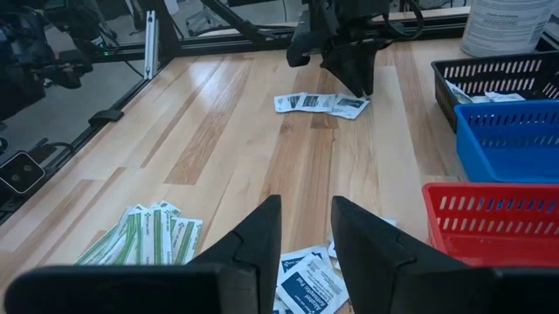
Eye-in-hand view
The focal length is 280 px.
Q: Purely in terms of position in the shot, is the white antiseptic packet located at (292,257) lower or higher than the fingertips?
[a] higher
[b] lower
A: b
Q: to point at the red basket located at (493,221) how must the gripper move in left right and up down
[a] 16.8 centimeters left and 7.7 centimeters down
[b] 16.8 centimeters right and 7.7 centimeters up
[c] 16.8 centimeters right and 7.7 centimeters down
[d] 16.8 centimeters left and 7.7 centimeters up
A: c
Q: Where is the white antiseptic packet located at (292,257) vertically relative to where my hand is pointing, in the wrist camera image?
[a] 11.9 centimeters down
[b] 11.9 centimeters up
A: a
